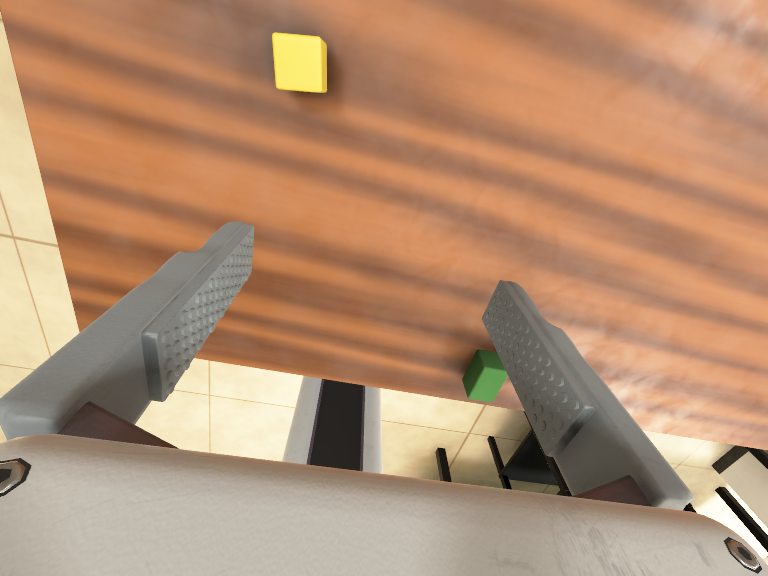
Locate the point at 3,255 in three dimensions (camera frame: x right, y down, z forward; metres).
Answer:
(-1.254, -0.107, 1.113)

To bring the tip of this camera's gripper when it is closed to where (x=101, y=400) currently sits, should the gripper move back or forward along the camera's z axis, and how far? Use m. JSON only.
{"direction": "back", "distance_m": 0.082}

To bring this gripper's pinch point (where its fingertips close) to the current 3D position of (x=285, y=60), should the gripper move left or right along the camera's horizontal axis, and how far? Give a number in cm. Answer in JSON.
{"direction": "left", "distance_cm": 5.5}

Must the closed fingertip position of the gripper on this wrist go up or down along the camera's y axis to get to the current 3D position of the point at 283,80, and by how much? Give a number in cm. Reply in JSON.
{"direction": "up", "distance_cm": 11.9}

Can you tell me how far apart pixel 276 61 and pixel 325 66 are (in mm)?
32

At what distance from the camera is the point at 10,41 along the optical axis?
0.212 m

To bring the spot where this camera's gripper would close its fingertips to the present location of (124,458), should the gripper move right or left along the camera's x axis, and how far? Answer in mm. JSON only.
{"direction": "left", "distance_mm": 28}

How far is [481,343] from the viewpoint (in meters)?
0.344

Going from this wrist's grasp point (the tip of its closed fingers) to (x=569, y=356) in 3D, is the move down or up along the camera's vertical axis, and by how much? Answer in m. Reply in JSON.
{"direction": "down", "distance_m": 0.027}

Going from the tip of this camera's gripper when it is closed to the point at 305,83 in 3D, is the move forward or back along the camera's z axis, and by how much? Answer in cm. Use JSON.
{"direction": "forward", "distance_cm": 5.7}

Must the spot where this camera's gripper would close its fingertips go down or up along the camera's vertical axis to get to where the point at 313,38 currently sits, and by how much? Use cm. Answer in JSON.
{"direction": "up", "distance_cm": 13.7}

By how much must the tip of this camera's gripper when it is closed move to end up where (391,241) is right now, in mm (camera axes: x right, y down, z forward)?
(9, -34, 139)

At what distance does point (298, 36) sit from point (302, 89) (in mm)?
26

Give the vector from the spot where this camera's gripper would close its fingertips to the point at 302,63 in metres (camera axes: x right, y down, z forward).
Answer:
(-0.045, -0.126, 0.052)

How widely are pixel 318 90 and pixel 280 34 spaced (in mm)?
33

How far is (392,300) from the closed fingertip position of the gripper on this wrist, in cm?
17.0

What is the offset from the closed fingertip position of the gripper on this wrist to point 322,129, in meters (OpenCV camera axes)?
(-0.041, -0.108, 0.095)

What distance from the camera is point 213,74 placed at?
0.731ft

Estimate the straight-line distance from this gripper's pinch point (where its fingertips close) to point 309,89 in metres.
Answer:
0.136

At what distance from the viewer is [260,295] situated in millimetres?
309
